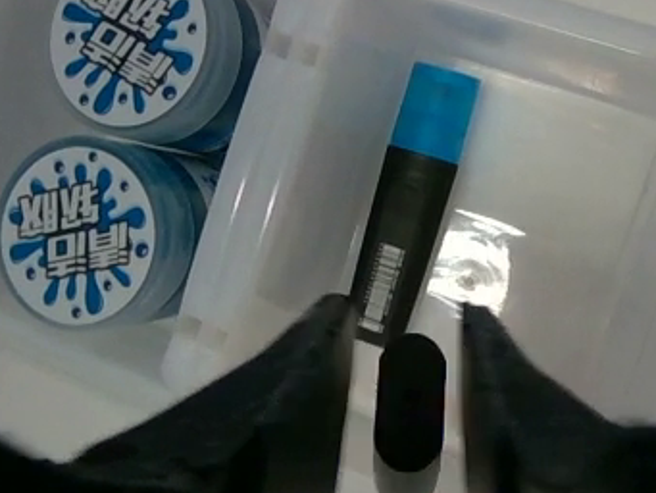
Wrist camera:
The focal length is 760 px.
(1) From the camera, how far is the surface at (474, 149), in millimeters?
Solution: About 279mm
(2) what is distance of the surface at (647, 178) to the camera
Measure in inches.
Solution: About 10in
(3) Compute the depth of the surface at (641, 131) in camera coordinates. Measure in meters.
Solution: About 0.26m
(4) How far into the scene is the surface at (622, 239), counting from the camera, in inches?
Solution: About 10in
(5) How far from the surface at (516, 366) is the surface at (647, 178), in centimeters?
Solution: About 18cm
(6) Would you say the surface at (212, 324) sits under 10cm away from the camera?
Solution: Nope
